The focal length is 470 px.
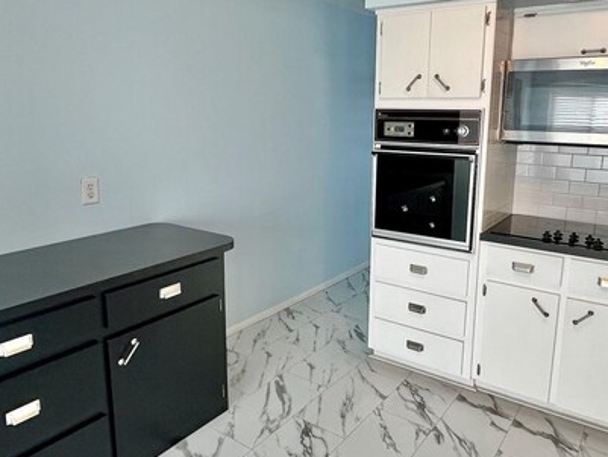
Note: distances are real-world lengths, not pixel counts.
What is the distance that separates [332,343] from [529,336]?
1266 millimetres

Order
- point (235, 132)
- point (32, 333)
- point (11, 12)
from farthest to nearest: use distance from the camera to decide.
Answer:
point (235, 132) → point (11, 12) → point (32, 333)

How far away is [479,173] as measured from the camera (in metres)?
2.31

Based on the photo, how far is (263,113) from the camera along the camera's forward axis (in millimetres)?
3146

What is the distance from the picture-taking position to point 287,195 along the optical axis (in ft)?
11.4

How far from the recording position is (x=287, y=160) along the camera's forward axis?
3.40 meters

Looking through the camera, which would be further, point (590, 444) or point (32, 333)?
point (590, 444)

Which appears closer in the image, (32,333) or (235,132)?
(32,333)

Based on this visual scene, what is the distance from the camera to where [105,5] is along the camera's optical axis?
2.26 meters

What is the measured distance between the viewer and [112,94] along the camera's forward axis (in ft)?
7.75

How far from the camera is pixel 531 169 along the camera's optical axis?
272 centimetres

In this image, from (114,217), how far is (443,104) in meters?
1.79

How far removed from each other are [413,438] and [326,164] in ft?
7.12

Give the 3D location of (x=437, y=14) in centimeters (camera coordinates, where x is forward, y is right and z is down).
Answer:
(230, 68, -109)

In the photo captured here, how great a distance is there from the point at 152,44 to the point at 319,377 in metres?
2.04

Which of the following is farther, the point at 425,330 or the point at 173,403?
the point at 425,330

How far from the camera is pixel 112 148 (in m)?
2.41

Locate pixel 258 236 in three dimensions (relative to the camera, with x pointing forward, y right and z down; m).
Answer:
(3.29, -0.31, 0.05)

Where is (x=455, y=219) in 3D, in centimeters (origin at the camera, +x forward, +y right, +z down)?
(239, 79, -5)

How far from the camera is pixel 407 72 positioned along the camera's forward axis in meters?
2.45

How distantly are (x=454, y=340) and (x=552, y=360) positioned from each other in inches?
19.2

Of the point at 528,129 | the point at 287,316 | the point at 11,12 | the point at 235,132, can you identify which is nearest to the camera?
the point at 11,12

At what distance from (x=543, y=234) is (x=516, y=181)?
0.59m
